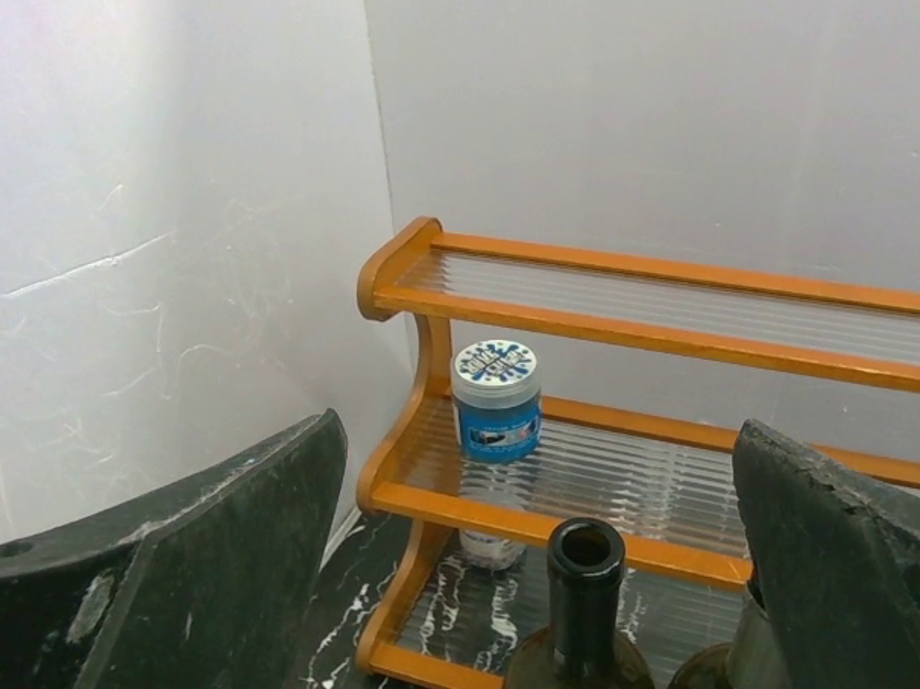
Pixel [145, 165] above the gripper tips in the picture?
yes

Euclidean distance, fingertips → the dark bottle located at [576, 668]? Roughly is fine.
17 centimeters

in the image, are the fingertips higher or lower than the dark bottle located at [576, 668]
higher

